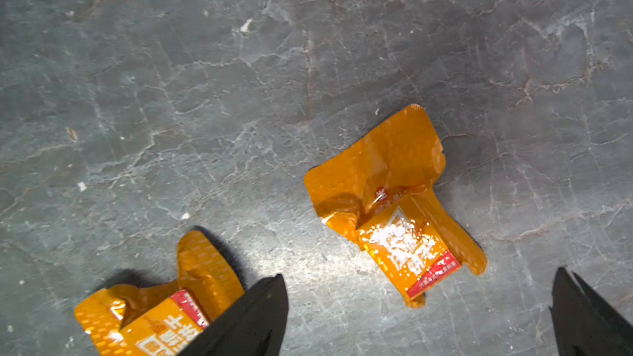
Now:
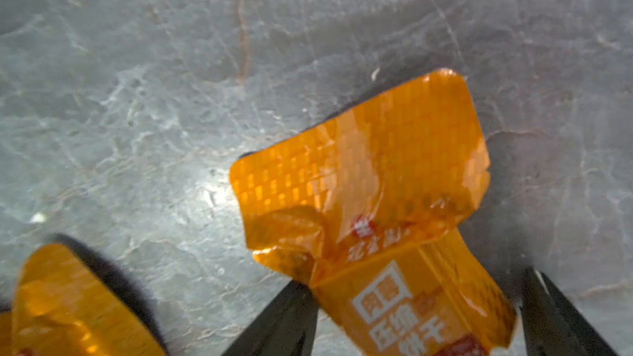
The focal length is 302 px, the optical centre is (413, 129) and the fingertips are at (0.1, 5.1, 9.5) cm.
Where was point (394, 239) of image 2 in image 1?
[398, 198]
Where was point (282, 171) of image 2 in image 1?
[333, 174]
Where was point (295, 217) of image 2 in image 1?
[342, 199]
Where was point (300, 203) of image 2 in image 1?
[344, 191]
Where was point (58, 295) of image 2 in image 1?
[199, 259]
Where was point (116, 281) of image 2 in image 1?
[227, 255]
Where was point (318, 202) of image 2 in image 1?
[354, 189]
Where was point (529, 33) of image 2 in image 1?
[454, 82]
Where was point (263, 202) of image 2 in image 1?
[323, 193]
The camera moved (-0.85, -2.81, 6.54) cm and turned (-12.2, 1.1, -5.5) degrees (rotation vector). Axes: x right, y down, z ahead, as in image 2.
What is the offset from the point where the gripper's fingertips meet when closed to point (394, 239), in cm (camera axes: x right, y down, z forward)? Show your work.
In image 1: (398, 198)
Lens distortion: small
With the camera's turn undone = (398, 198) rotated by (12.2, -1.1, 5.5) degrees = (389, 131)
Disparity in y = 131 - 239 = -108 px
Pixels from centre = 131 - 129 = 2 px
Depth = (focal length * move down - pixels from centre * move ahead) / disparity = (302 * (-2.81) - 2 * 6.54) / (-108) = (-848.62 - 13.08) / (-108) = -861.7 / (-108) = 8.0 cm
Right of the camera: about -0.5 cm
Down from the camera: about 2.7 cm
From the fingertips = (right, down, depth) - fingertips = (-0.5, 2.7, 8.0) - (0.1, 5.1, 9.5) = (-0.6, -2.4, -1.5) cm
Between the fingers? no
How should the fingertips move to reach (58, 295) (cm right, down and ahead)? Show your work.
In image 1: (199, 259)
Lens distortion: small
With the camera's turn undone = (199, 259) rotated by (12.2, -1.1, 5.5) degrees = (195, 170)
Disparity in x = 195 - 58 = 137 px
Pixels from centre = 195 - 413 = -218 px
Depth = (focal length * move right - pixels from centre * move ahead) / disparity = (302 * (-0.85) - (-218) * 6.54) / 137 = (-256.7 - (-1425.72)) / 137 = 1169.02 / 137 = 8.5 cm
Right of the camera: about -10.1 cm
Down from the camera: about 4.4 cm
From the fingertips = (right, down, depth) - fingertips = (-10.1, 4.4, 8.5) - (0.1, 5.1, 9.5) = (-10.2, -0.7, -1.0) cm
Between the fingers? no
